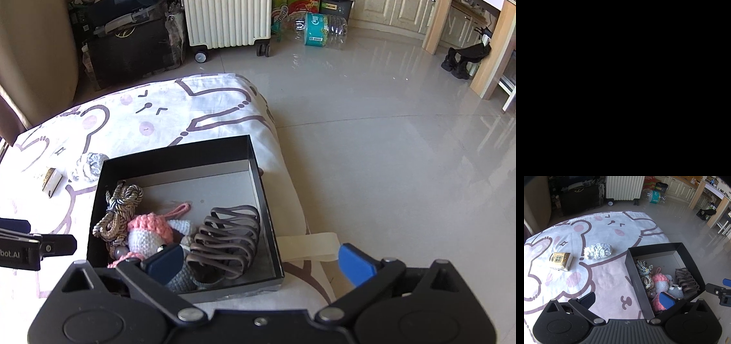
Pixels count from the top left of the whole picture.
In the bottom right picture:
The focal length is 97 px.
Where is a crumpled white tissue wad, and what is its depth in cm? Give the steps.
Position in the image: (598, 252)
Endpoints: (584, 254), (612, 247)
Size in the image = √((612 - 584)² + (254 - 247)²) = 29 px
Actual size ≈ 8.1 cm
Distance from the camera = focal length · actual size / size in the image = 97 · 8.1 / 29 = 27.1 cm
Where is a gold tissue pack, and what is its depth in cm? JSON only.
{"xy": [561, 262], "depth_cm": 23.4}
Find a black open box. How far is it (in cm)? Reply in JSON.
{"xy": [636, 278], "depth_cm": 21.4}
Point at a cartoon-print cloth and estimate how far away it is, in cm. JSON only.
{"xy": [604, 274], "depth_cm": 26.4}
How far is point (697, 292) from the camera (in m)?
0.227
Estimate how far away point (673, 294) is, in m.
0.210
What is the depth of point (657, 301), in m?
0.192
